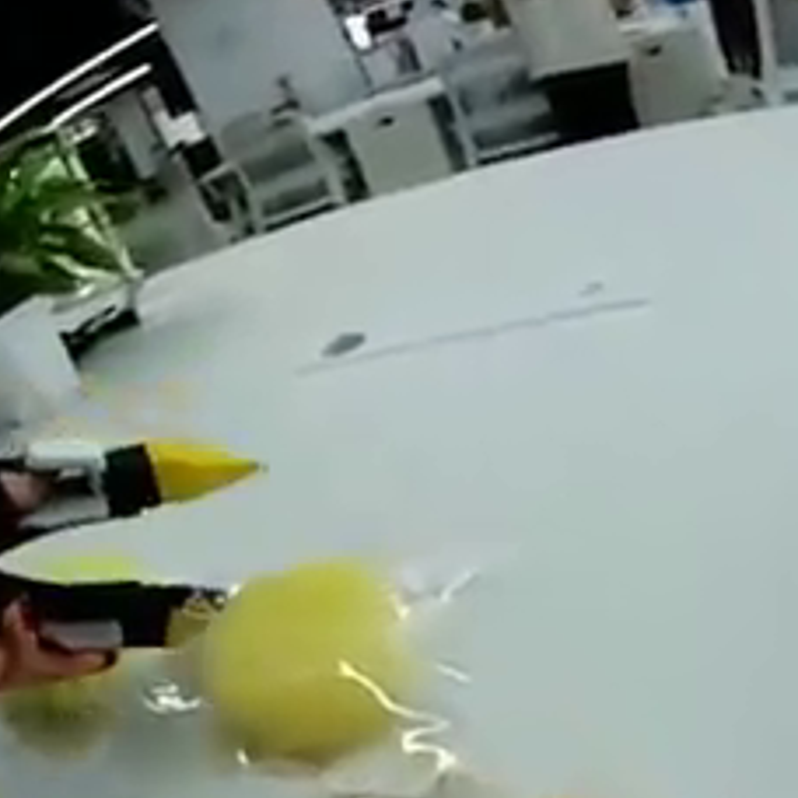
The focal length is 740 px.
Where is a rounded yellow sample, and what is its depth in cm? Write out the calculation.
Position in the image: (302, 663)
Edges: (205, 691), (402, 641)
Size in pixels = sqrt((402 - 205)^2 + (691 - 641)^2) = 203 px
Real size ≈ 7.6 cm
Distance = focal length * real size / size in pixels = 740 * 7.6 / 203 = 27.7 cm
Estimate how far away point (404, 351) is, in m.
0.550
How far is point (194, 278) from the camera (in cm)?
116.5
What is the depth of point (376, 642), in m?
0.256
